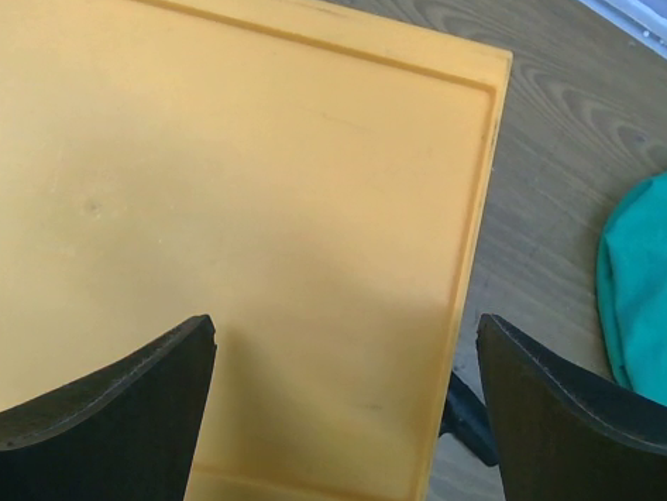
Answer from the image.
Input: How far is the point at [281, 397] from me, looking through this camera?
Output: 16.4 cm.
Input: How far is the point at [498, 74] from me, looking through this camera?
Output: 17.6 cm.
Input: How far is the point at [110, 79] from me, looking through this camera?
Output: 17.4 cm.
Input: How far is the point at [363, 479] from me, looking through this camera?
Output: 16.2 cm.
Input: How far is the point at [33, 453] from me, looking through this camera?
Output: 7.2 cm.
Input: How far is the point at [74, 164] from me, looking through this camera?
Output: 17.1 cm.
